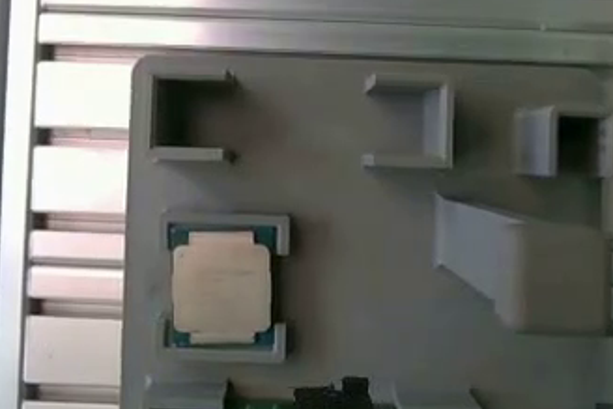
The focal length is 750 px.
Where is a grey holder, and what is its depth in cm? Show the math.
Position in the image: (541, 269)
Edge pixels: (507, 325), (530, 219)
Apparent span = √((530 − 507)² + (325 − 219)²) = 108 px
True span ≈ 3.0 cm
Distance = focal length × true span / apparent span = 750 × 3.0 / 108 = 20.8 cm
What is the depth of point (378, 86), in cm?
31.5
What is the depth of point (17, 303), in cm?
34.7
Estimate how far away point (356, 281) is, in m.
0.34
